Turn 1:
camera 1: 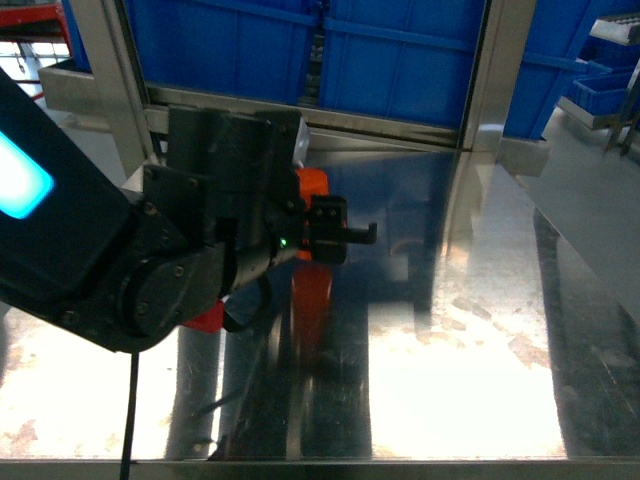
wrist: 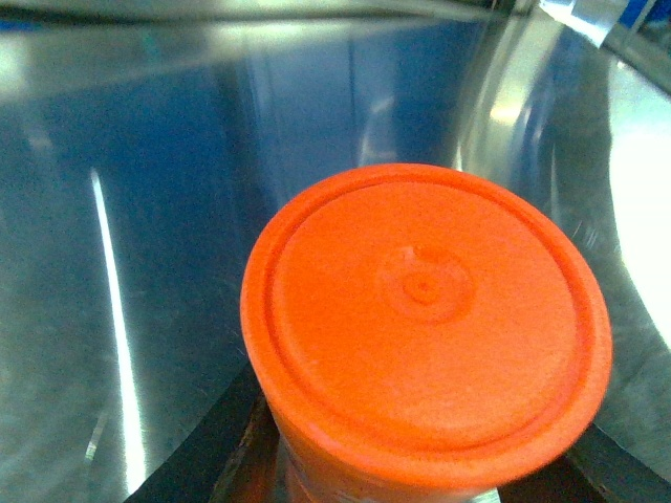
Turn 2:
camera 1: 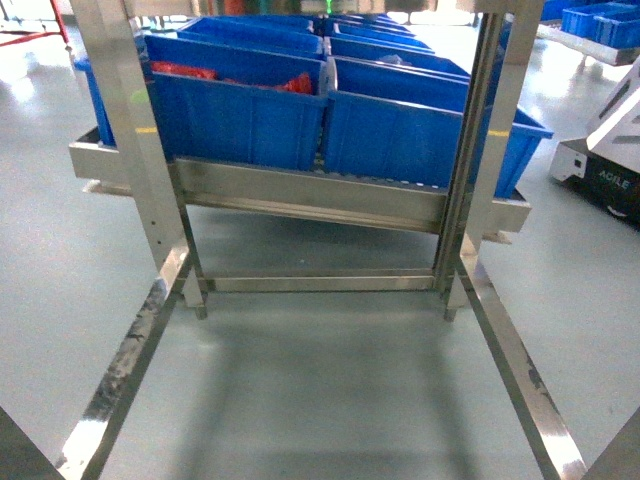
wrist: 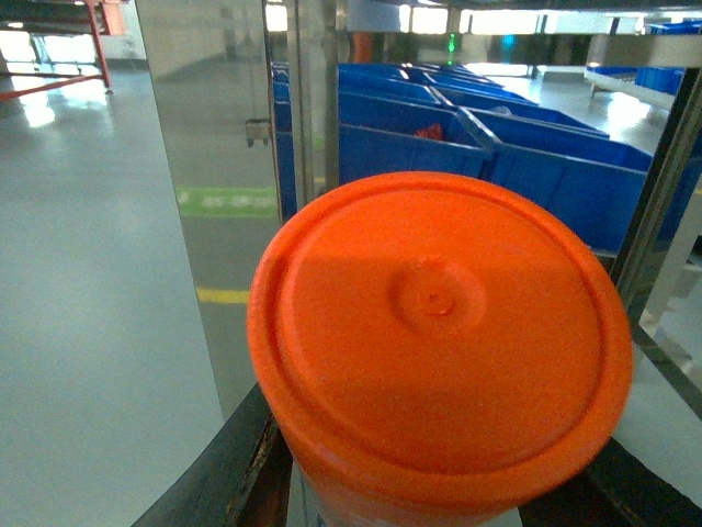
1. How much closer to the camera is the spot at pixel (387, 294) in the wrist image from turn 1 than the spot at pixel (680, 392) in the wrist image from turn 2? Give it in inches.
25.3 in
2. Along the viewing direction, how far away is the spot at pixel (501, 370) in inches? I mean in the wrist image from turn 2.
Roughly 2.4 in
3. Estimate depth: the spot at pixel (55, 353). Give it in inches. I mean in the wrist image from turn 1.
Roughly 6.8 in
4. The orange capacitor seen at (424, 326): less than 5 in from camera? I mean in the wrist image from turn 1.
Yes
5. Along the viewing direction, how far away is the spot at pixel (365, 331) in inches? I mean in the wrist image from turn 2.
Roughly 2.4 in
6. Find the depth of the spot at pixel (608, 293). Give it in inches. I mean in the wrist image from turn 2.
Roughly 2.5 in
